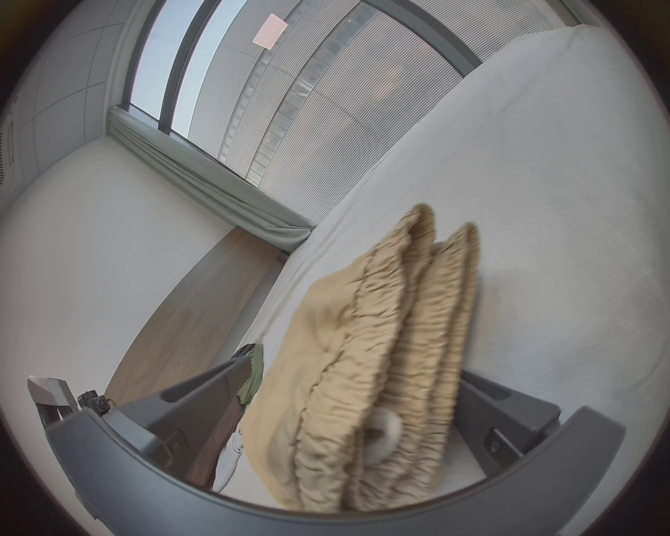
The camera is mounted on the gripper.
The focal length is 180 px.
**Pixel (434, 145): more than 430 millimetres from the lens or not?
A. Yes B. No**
B

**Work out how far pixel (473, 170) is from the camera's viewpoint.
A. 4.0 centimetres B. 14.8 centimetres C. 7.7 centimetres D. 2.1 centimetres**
B

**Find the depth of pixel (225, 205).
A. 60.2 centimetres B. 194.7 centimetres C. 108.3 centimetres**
C

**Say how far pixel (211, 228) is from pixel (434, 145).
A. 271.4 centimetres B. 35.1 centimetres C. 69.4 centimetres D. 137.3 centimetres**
D

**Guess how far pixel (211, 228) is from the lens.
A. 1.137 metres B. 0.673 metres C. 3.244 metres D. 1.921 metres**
A

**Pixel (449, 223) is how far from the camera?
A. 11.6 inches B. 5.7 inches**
B

